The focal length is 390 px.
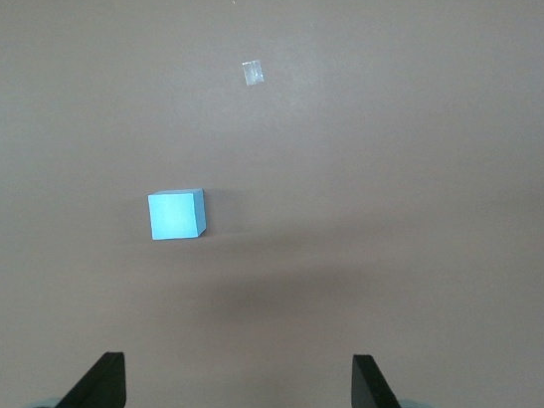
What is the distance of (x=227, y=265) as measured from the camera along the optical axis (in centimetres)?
56.9

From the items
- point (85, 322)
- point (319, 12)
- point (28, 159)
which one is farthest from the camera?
point (85, 322)

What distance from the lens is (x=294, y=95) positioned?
530 mm

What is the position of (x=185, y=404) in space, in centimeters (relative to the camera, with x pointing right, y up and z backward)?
(-14.0, -32.3, -60.6)

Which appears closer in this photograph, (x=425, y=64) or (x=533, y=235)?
(x=425, y=64)

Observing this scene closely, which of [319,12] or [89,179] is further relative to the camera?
[89,179]

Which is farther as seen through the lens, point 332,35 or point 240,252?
point 240,252

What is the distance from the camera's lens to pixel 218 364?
0.594 meters

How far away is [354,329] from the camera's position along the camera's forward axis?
0.582m

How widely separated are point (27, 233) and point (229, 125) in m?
0.344

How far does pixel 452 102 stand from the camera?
529 millimetres

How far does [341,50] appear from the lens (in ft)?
1.708

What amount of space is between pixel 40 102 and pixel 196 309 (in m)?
0.372

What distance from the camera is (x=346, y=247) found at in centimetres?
56.2

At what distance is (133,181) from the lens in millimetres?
552

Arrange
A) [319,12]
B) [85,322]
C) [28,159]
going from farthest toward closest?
[85,322] → [28,159] → [319,12]

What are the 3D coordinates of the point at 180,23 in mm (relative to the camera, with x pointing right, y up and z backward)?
(-122, 241, -518)

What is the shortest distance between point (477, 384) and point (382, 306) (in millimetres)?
202

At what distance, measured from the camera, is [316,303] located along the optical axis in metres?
0.576

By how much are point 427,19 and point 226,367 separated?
57.6 centimetres

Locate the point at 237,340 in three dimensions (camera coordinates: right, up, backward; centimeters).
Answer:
(-5.4, -21.1, -58.7)

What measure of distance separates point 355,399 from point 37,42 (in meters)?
0.596

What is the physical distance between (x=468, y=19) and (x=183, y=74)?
0.384m
